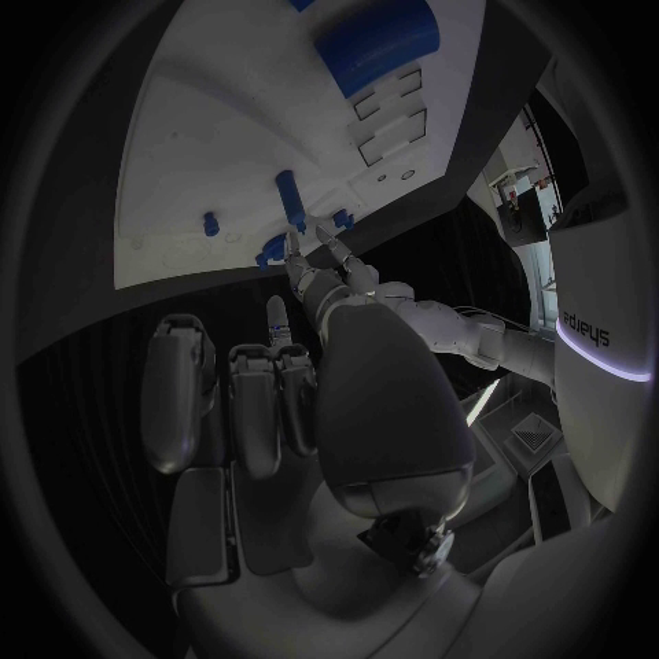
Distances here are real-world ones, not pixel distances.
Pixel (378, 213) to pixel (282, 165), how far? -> roughly 11.9 in
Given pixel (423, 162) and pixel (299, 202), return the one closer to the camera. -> pixel (299, 202)
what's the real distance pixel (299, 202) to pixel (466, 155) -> Just about 12.5 in.
